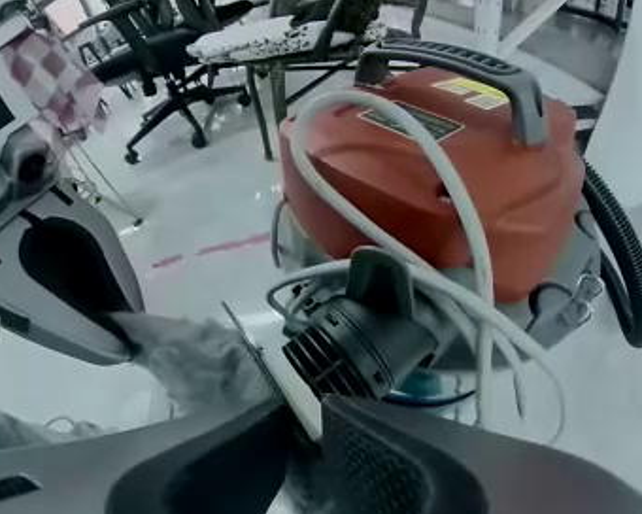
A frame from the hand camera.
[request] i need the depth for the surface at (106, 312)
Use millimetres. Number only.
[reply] 151
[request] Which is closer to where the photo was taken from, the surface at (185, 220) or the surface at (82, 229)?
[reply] surface at (82, 229)
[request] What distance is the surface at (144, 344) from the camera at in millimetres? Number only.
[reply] 144
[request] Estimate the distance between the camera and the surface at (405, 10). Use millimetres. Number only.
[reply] 539
